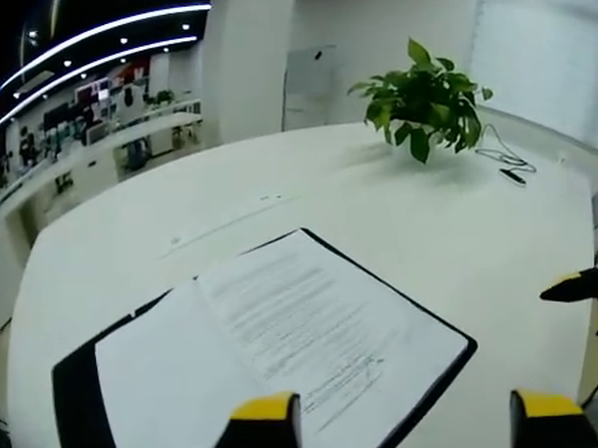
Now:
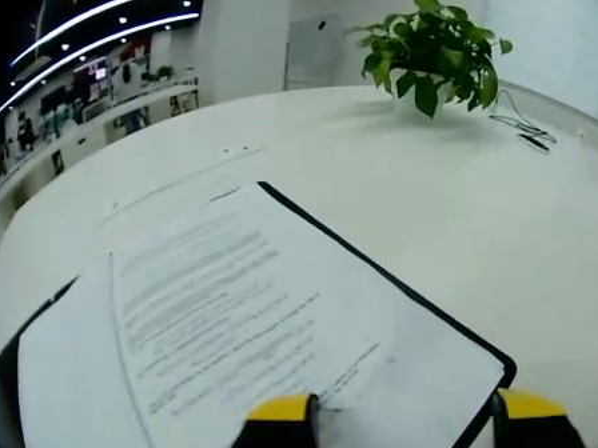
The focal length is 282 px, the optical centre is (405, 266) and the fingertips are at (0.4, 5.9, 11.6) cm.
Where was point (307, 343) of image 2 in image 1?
[361, 330]
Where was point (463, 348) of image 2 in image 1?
[444, 334]
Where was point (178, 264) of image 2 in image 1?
[264, 289]
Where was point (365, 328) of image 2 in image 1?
[390, 324]
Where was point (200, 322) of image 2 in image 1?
[294, 323]
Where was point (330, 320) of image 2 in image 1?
[371, 319]
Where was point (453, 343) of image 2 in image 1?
[438, 332]
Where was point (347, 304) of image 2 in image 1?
[380, 310]
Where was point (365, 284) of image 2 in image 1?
[388, 299]
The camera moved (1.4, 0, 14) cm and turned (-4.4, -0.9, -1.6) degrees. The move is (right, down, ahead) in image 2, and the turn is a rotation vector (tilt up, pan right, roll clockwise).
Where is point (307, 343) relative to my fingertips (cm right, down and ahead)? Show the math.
Same point in image 1: (361, 330)
Lens distortion: too large to triangulate
Depth by eye ≈ 14.5 cm
Right of the camera ≈ -5.4 cm
Down from the camera ≈ 4.2 cm
Offset = (right, down, depth) - fingertips = (-5.4, 4.2, 14.5) - (0.4, 5.9, 11.6) = (-5.8, -1.7, 2.9) cm
Between the fingers? no
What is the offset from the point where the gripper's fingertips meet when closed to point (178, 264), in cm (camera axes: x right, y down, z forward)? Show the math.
Same point in image 1: (264, 289)
Lens distortion: too large to triangulate
Depth by eye ≈ 16.6 cm
Right of the camera ≈ -17.6 cm
Down from the camera ≈ -0.2 cm
Offset = (right, down, depth) - fingertips = (-17.6, -0.2, 16.6) - (0.4, 5.9, 11.6) = (-18.0, -6.1, 5.0) cm
Between the fingers? no
